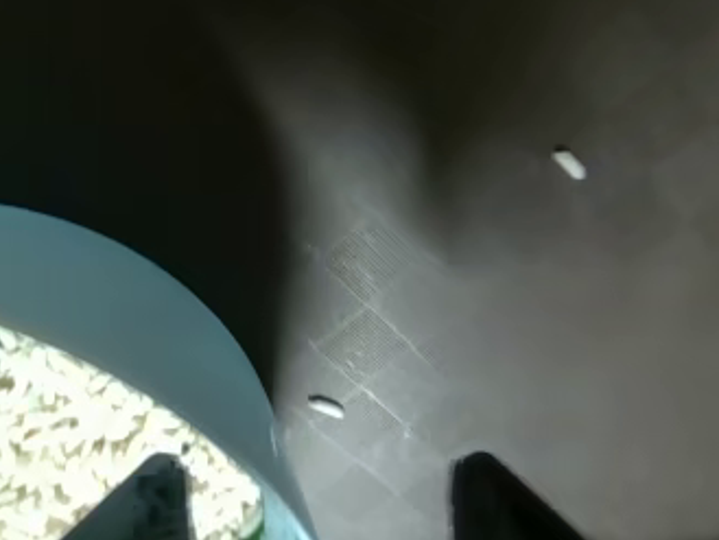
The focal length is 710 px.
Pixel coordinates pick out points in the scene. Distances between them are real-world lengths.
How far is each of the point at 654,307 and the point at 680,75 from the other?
42 millimetres

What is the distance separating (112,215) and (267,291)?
0.096ft

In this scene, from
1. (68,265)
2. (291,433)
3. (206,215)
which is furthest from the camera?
(291,433)

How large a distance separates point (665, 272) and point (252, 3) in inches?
3.32

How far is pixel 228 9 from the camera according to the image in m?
0.10

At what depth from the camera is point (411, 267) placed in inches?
4.88

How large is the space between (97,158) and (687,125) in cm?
9.5

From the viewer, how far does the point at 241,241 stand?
0.12 meters

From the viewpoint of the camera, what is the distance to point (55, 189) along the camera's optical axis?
0.11 m

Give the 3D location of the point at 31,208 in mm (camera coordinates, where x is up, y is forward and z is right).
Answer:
(10, 112, -54)

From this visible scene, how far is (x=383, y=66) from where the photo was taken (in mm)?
107

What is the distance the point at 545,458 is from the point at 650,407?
2.3 cm

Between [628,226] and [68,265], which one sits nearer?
[68,265]

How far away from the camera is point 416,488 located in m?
0.15

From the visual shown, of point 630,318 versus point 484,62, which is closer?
point 484,62

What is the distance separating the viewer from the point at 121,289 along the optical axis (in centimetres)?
9.6

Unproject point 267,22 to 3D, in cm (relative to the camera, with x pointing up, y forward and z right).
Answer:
(3.6, 10.3, -1.4)

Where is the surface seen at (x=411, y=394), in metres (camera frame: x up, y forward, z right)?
(-0.023, 0.137, 0.010)

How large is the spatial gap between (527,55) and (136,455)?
9.4cm

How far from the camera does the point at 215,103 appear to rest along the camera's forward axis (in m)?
0.11

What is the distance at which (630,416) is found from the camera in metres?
0.14

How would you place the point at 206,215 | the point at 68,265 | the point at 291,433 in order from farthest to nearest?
the point at 291,433
the point at 206,215
the point at 68,265
